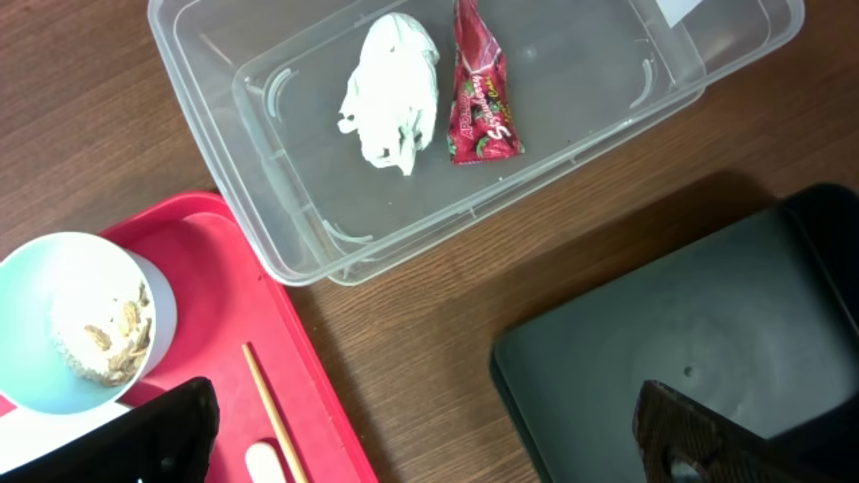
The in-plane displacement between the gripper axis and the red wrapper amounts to 0.04 meters right and 0.01 meters up.
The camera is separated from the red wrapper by 0.31 meters.
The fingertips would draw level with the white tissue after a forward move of 0.25 meters.
